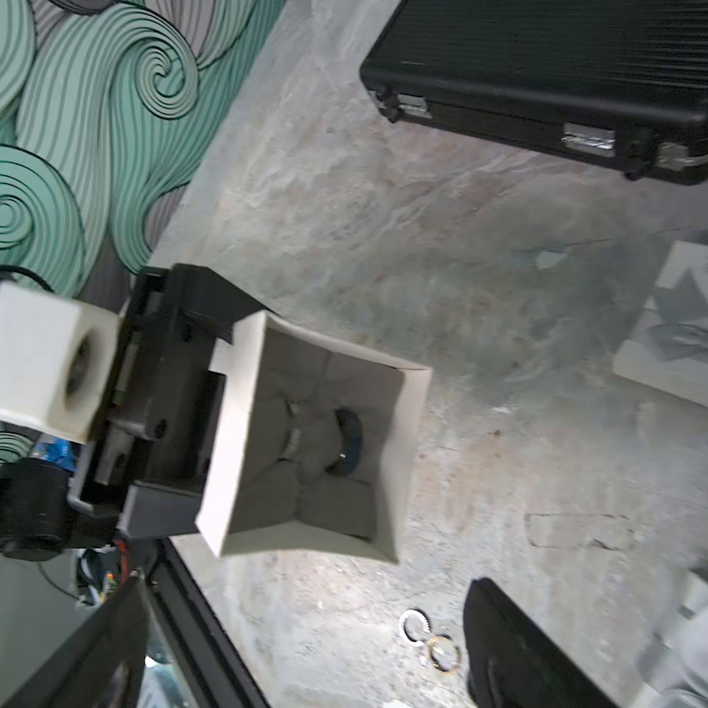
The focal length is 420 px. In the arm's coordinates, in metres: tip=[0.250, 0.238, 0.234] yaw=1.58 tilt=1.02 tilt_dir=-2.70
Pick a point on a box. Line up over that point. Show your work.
Box: pixel (236, 449)
Where the gripper would land: (503, 583)
Offset right in the picture ≈ -0.038 m
Offset up in the picture ≈ 0.041 m
Picture right, in the arm's axes = (cos(yaw), sin(yaw)) = (cos(1.58), sin(1.58)) = (-0.009, 1.000)
Picture up, in the arm's axes = (-sin(yaw), cos(yaw)) = (-1.000, -0.009)
Move = offset right * picture right + offset up * picture up = -0.038 * (-0.009, 1.000) + 0.041 * (-1.000, -0.009) = (-0.041, -0.038) m
Target = tip + move = (0.250, 0.238) + (-0.041, -0.038) = (0.209, 0.200) m
Distance to move = sqrt((-0.041)^2 + (-0.038)^2) = 0.056 m
Lined up to begin with (within 0.02 m)? 0.056 >= 0.02, so no
